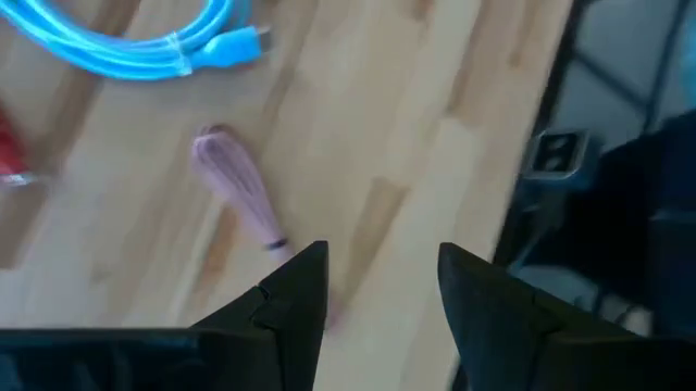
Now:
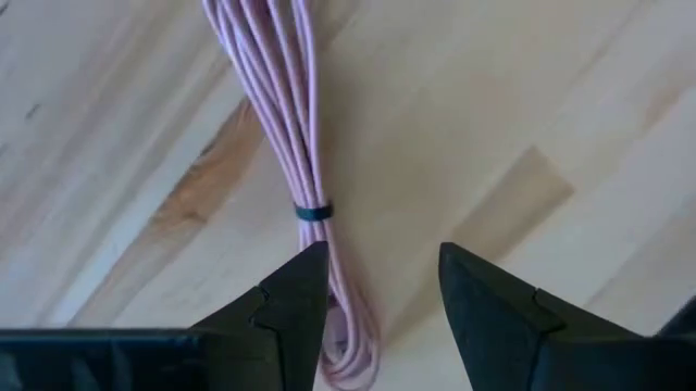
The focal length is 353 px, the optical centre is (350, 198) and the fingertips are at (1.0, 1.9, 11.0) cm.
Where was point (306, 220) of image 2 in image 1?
[273, 249]
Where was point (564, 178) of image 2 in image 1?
[399, 185]
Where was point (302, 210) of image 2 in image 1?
[270, 244]
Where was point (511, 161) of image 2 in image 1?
[368, 188]
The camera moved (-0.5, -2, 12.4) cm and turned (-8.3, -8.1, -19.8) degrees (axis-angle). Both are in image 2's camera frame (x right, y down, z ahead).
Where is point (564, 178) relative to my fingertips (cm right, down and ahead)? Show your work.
In image 1: (399, 185)
Lens distortion: small
With the camera's turn undone = (399, 185) rotated by (8.3, 8.1, 19.8) degrees = (462, 160)
Shift in x = 462 - 564 = -102 px
Pixels from centre = 462 - 350 = 112 px
Depth = (focal length * move right - pixels from centre * move ahead) / shift = (353 * (-0.5) - 112 * 12.4) / (-102) = (-176.5 - 1388.8) / (-102) = -1565.3 / (-102) = 15.3 cm
Right of the camera: about 9.4 cm
Down from the camera: about -0.9 cm
From the fingertips = (right, down, depth) - fingertips = (9.4, -0.9, 15.3) - (1.0, 1.9, 11.0) = (8.4, -2.8, 4.3) cm
Between the fingers? no
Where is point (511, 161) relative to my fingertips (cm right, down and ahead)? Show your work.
In image 1: (368, 188)
Lens distortion: small
With the camera's turn undone = (368, 188) rotated by (8.3, 8.1, 19.8) degrees = (430, 152)
Shift in x = 430 - 511 = -81 px
Pixels from centre = 430 - 350 = 80 px
Depth = (focal length * move right - pixels from centre * move ahead) / shift = (353 * (-0.5) - 80 * 12.4) / (-81) = (-176.5 - 992) / (-81) = -1168.5 / (-81) = 14.4 cm
Right of the camera = (x - centre x) * depth / focal length = (511 - 350) * 14.4 / 353 = 6.6 cm
Down from the camera = (y - centre y) * depth / focal length = (161 - 198) * 14.4 / 353 = -1.5 cm
From the fingertips = (right, down, depth) - fingertips = (6.6, -1.5, 14.4) - (1.0, 1.9, 11.0) = (5.6, -3.4, 3.4) cm
Between the fingers? no
